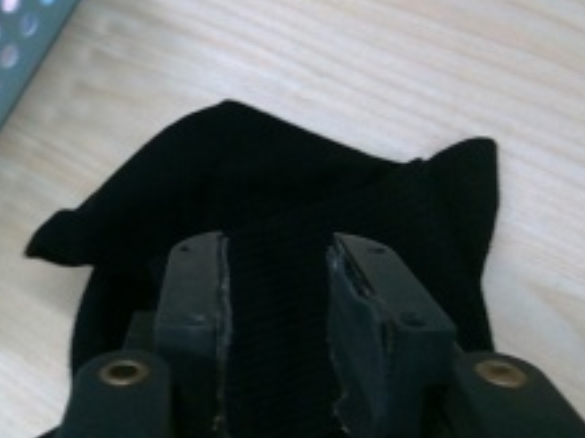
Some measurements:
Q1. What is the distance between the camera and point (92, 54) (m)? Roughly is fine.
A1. 0.24

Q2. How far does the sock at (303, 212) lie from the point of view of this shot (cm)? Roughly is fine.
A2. 21

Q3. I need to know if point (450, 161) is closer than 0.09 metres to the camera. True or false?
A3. False.

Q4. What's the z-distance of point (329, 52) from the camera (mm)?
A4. 239

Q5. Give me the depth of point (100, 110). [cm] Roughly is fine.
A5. 23

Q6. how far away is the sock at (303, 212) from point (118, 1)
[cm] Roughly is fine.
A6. 12

